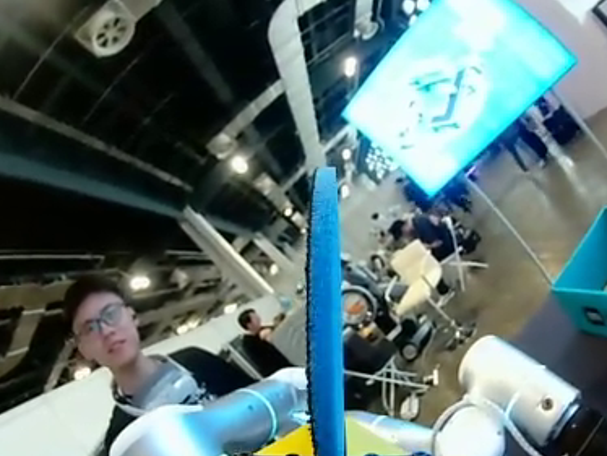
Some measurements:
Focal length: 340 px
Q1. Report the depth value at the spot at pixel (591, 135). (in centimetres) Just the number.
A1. 110.3

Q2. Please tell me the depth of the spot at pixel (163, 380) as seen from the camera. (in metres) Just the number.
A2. 0.743

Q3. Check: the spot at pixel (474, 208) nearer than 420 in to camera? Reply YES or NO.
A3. YES

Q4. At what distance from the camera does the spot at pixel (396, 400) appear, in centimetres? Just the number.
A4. 264.6

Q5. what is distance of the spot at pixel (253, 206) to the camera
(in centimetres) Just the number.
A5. 735.8

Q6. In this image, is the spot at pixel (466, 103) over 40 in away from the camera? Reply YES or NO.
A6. YES

